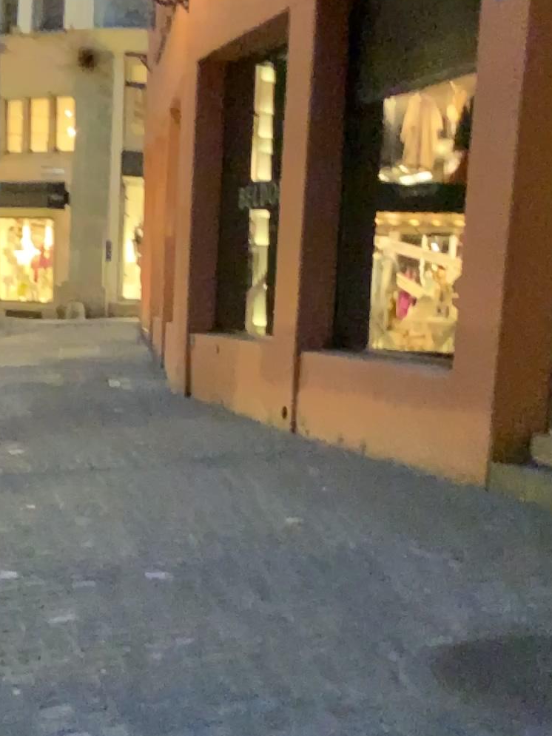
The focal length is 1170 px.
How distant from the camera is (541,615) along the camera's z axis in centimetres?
402

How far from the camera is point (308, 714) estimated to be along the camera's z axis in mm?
3105

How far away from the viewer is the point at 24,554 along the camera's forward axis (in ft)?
15.8

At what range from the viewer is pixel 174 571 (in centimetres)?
456

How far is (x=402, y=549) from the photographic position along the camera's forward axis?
496 cm

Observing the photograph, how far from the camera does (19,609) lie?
13.3 ft

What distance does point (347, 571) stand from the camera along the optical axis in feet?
15.0

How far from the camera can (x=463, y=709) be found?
3.17 meters
